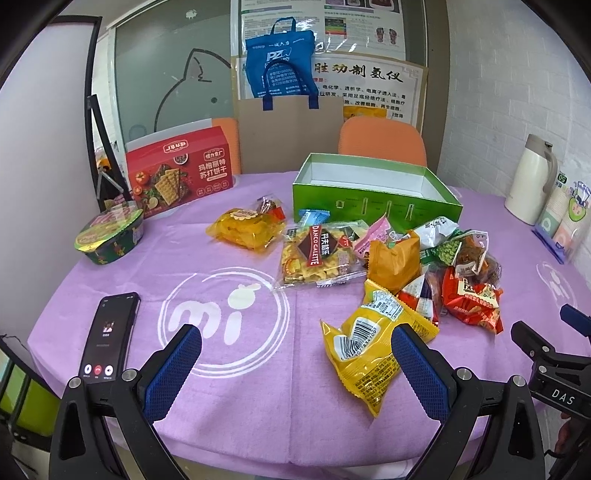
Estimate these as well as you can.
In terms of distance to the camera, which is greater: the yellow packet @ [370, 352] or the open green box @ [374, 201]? open green box
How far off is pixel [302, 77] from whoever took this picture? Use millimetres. 776
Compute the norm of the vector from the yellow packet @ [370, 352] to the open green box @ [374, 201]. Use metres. 0.231
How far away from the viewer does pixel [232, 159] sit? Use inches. 35.6
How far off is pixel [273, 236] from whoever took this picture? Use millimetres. 312
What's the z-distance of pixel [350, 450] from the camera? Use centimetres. 11.2
